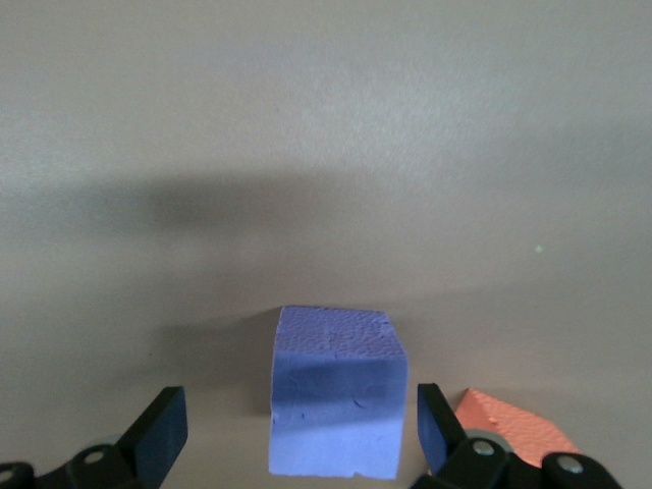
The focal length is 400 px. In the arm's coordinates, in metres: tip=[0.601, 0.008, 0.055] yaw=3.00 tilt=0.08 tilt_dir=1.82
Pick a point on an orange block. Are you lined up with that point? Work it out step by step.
Orange block: pixel (533, 435)
Spot straight below the gripper: (302, 382)
Gap right in the picture ~ 0.124 m
Gap up in the picture ~ -0.053 m
Picture right, in the arm's axes = (cos(yaw), sin(yaw)) = (cos(3.00), sin(3.00)) = (-0.990, 0.141)
Picture up, in the arm's axes = (-sin(yaw), cos(yaw)) = (-0.141, -0.990)
Move = gap right * picture right + gap up * picture up = 0.124 * (-0.990, 0.141) + (-0.053) * (-0.141, -0.990) = (-0.115, 0.070) m
New position = tip + move = (0.601, 0.008) + (-0.115, 0.070) = (0.486, 0.078) m
Length of the move = sqrt((-0.115)**2 + 0.070**2) = 0.135 m
Lined up (within 0.02 m)? 0.135 >= 0.02, so no
